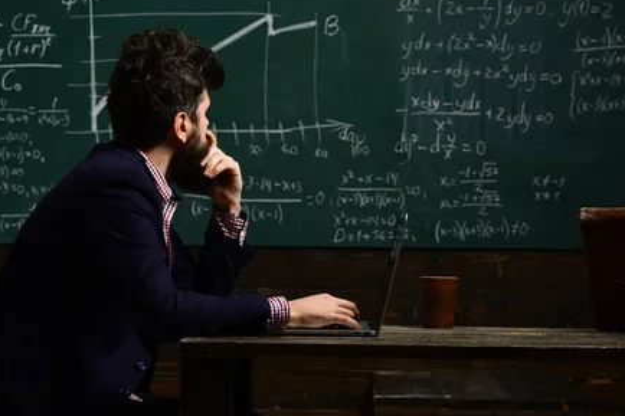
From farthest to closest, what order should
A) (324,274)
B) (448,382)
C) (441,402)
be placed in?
(324,274) > (448,382) > (441,402)

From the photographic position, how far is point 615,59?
12.5 feet

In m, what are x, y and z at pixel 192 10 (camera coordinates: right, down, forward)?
(-0.43, -0.70, 3.84)

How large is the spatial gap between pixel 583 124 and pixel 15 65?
2018 millimetres

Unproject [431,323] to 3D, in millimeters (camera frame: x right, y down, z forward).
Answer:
(256, 249, 2352)

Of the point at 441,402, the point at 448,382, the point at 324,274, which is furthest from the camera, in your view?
the point at 324,274

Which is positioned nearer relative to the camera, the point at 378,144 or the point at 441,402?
the point at 441,402

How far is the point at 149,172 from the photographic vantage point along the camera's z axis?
2.24 m

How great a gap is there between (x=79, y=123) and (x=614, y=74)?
1.88 meters

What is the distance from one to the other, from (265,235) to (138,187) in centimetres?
173

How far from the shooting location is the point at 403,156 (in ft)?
12.5

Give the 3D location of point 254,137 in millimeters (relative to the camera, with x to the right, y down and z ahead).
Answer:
(-205, -248, 3819)

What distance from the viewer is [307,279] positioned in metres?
3.79

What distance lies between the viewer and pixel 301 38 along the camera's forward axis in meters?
3.83

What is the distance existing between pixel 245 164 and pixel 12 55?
36.4 inches

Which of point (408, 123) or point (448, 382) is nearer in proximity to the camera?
point (448, 382)

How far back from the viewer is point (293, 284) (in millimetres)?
3786

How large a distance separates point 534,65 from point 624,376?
1118mm

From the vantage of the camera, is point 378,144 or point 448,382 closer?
point 448,382

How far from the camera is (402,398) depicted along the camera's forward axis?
2120 millimetres

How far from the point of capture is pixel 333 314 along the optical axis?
2.08 metres

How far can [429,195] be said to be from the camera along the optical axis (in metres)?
3.81

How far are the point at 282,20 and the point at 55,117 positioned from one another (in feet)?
2.87
